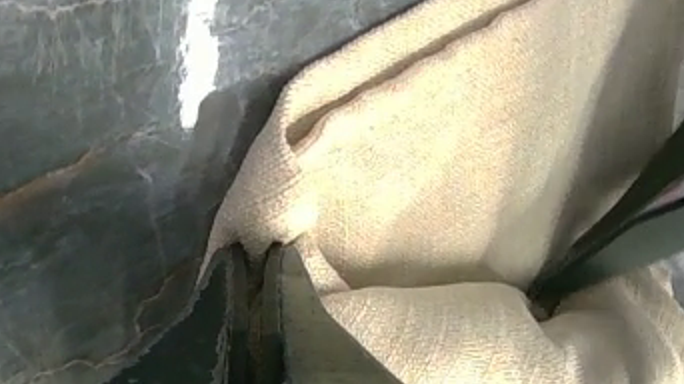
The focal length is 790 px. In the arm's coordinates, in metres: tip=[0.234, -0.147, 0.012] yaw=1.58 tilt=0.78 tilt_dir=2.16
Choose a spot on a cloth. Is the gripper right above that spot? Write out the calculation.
Cloth: at (449, 149)
Going straight down, the gripper lands at: (233, 247)
Error right in the picture ≈ 0.062 m
Error up in the picture ≈ 0.002 m
Picture right, in the arm's axes = (cos(yaw), sin(yaw)) = (cos(1.58), sin(1.58)) = (-0.009, 1.000)
Picture up, in the arm's axes = (-sin(yaw), cos(yaw)) = (-1.000, -0.009)
Move = error right × picture right + error up × picture up = 0.062 × (-0.009, 1.000) + 0.002 × (-1.000, -0.009) = (-0.003, 0.062) m
Goal = tip + move = (0.234, -0.147) + (-0.003, 0.062) = (0.231, -0.085) m
Distance to move = √((-0.003)² + 0.062²) = 0.062 m
Lined up (within 0.02 m)? 0.062 ≥ 0.02, so no
